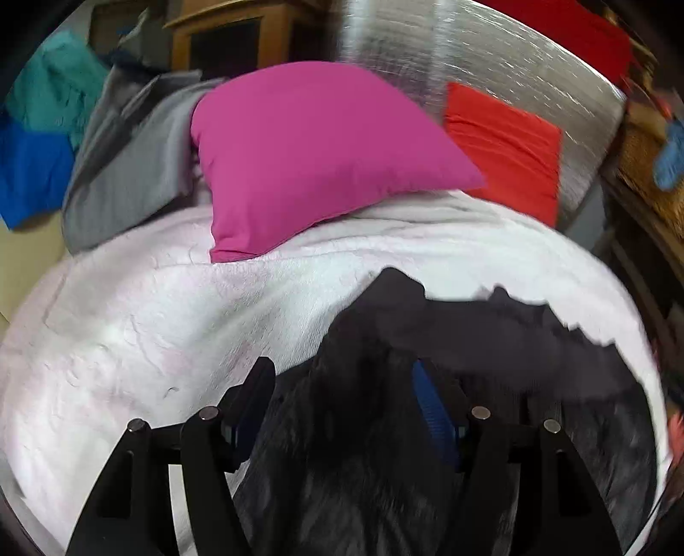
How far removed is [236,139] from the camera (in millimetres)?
247

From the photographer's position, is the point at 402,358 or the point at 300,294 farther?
the point at 300,294

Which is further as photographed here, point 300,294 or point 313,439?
point 300,294

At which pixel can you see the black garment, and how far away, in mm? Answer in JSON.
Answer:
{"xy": [492, 338], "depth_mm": 204}

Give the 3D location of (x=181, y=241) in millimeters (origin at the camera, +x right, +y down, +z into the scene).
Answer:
(-206, -67, 288)

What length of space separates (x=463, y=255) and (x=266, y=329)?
0.889ft

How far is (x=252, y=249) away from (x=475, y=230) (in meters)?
0.334

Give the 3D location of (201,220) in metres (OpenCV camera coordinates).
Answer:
(-0.197, -0.104, 0.320)

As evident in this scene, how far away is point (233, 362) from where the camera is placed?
0.657 ft

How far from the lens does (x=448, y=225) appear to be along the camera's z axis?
37.0 centimetres

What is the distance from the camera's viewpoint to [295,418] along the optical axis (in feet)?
0.461

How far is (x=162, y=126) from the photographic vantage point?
0.879ft

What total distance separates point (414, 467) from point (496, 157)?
695 mm

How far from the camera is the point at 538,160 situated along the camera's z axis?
509 mm

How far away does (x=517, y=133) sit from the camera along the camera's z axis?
0.509m

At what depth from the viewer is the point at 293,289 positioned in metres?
0.258

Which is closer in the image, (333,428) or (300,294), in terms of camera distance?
(333,428)

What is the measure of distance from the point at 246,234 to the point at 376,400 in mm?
207

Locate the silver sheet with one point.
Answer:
(492, 64)
